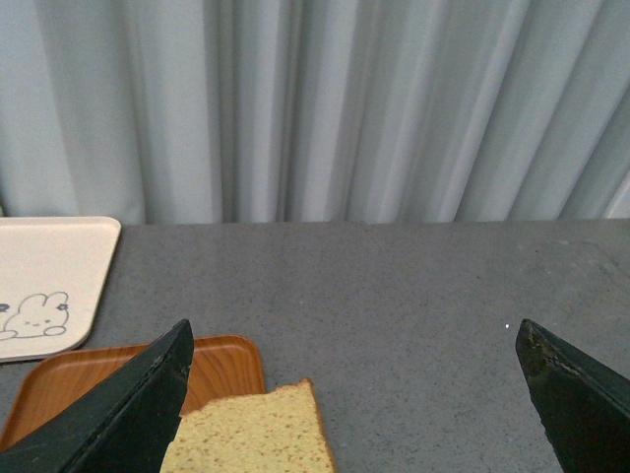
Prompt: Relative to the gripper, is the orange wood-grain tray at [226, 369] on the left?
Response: Yep

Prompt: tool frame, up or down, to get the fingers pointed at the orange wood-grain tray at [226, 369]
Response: Down

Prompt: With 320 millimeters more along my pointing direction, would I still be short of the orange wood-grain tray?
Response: Nope

